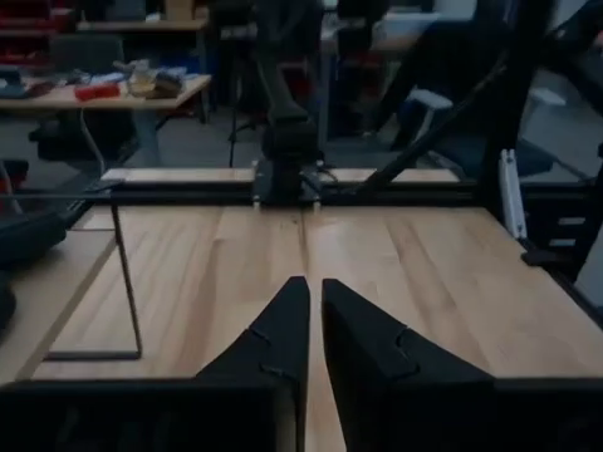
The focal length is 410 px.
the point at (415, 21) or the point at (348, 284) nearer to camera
The point at (348, 284).
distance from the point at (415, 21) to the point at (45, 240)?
About 2.327m.
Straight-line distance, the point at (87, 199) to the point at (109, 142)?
About 1.955m.
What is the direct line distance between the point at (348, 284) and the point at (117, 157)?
About 2.379m.
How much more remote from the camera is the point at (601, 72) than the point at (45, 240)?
About 0.416m.
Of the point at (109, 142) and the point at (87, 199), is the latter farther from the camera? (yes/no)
No.
